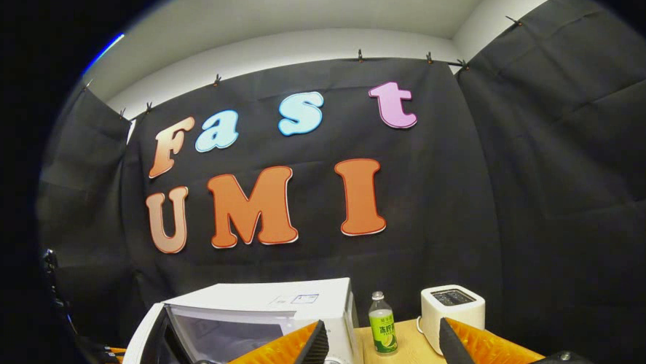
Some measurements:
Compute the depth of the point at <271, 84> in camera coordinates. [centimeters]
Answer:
It's about 99.9 cm away.
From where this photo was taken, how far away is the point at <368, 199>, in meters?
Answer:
Depth: 0.787 m.
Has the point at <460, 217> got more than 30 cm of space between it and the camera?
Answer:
yes
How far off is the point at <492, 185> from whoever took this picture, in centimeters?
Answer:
It's 77.1 cm away.
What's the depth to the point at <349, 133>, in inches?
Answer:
Roughly 34.4 in from the viewpoint.
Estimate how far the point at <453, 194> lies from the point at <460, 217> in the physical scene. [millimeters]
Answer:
It's about 102 mm.
